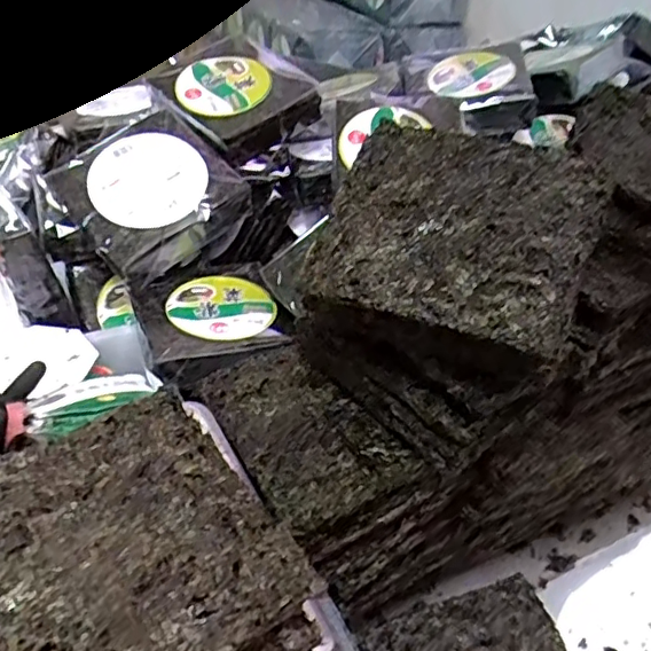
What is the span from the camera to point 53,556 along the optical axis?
337 millimetres

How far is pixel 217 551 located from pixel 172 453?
3.08 inches

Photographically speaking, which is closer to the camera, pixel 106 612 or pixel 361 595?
pixel 106 612

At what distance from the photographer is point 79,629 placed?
306 millimetres

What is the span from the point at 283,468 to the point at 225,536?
0.636ft

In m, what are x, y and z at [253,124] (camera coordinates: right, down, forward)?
(-0.104, -0.293, 0.945)

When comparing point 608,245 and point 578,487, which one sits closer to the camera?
point 608,245

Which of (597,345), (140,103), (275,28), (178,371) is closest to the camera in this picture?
(597,345)

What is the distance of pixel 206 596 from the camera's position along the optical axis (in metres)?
0.32

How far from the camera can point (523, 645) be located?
611 mm

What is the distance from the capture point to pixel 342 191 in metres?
0.55

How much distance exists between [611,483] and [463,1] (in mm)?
1962

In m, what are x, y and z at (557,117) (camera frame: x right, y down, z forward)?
(0.422, -0.378, 1.182)

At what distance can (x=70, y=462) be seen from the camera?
1.274ft

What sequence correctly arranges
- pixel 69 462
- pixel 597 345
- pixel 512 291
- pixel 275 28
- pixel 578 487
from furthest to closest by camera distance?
pixel 275 28 > pixel 578 487 > pixel 597 345 > pixel 512 291 > pixel 69 462

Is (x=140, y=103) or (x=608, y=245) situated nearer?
(x=608, y=245)

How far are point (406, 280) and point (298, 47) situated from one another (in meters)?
1.79

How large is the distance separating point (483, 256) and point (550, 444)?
240mm

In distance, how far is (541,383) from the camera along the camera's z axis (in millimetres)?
497

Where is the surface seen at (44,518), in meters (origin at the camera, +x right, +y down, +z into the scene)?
(-0.154, 0.105, 0.355)

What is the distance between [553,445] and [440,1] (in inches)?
77.72

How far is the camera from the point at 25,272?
2.693 feet

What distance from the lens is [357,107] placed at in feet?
3.14
